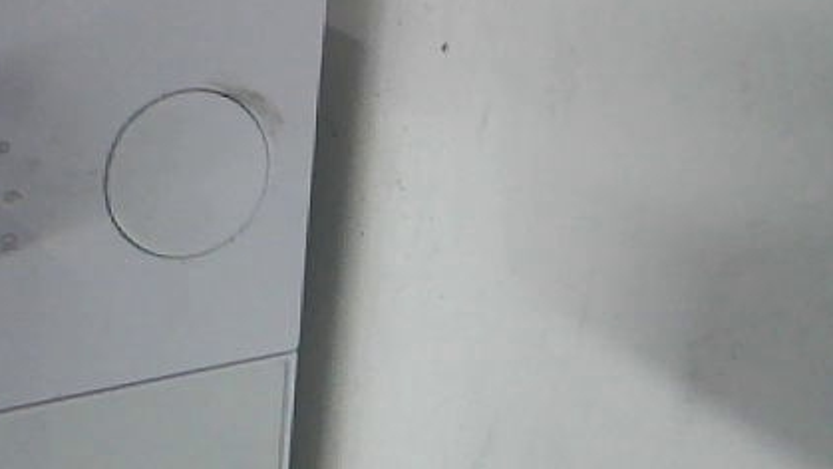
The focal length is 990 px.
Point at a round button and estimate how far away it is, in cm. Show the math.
Location: (189, 165)
Edges: (188, 92), (188, 257)
Size in the image = 257 - 92 = 165 px
Real size ≈ 3.4 cm
Depth = focal length * real size / size in the image = 990 * 3.4 / 165 = 20.4 cm
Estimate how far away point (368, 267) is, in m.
0.23
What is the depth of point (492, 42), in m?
0.18
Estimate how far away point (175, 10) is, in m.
0.18
